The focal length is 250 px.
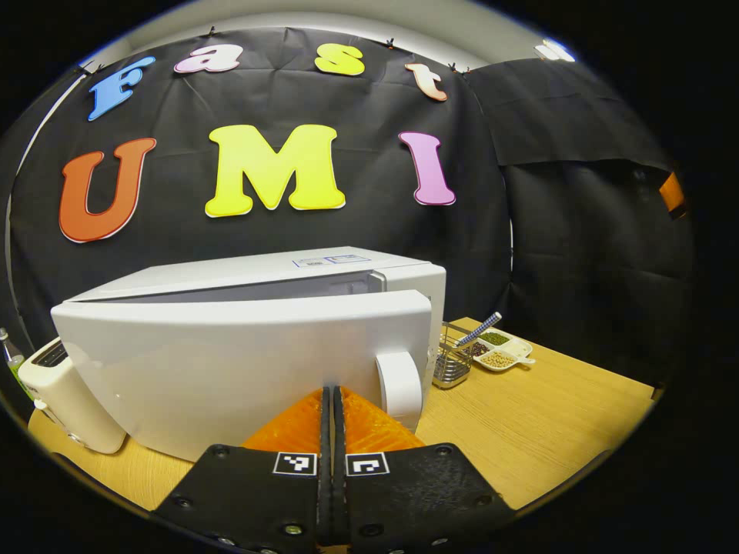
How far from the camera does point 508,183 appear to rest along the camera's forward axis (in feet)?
2.637

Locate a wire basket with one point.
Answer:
[453,362]

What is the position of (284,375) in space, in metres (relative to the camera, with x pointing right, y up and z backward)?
(-0.046, -0.062, -0.121)

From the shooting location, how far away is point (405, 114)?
64.5 cm

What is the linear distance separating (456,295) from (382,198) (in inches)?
16.46

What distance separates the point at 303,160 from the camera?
531mm

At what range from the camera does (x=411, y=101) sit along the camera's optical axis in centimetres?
64.7

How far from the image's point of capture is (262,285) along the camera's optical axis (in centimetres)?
18.1

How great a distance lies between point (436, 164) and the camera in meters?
0.696

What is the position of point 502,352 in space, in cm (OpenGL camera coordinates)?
(27.8, -17.3, -43.3)

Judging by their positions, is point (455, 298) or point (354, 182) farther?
point (455, 298)

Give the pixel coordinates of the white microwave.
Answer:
(249, 265)

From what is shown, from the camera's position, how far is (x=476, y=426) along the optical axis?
26.0 centimetres

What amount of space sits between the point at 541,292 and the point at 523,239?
237 mm

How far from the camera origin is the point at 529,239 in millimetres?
788

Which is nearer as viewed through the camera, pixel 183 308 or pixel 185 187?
pixel 183 308

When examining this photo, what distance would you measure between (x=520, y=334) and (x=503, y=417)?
731mm

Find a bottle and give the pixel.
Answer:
(9,358)

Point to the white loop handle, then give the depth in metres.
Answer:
(399,389), 0.120 metres

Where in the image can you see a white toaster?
[68,397]

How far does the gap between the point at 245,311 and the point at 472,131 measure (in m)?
1.039

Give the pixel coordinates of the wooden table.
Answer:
(542, 415)

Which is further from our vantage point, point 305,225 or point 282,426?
point 305,225
